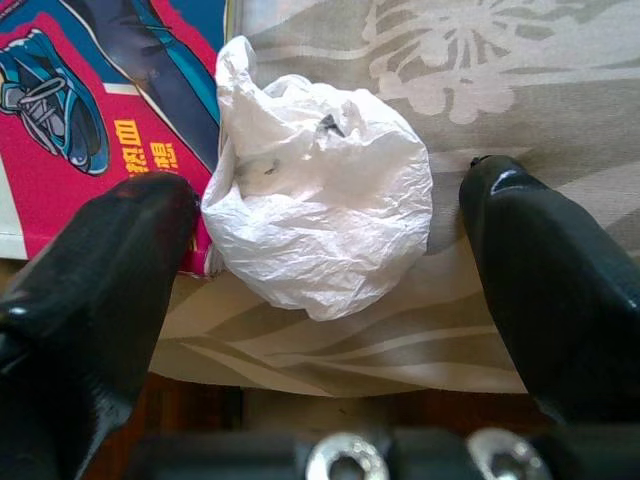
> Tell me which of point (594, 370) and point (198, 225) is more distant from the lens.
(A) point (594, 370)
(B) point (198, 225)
B
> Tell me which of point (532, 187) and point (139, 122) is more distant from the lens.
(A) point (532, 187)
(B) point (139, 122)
B
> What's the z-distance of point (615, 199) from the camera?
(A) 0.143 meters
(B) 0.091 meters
B
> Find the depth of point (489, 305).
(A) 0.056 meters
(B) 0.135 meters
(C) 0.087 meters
C
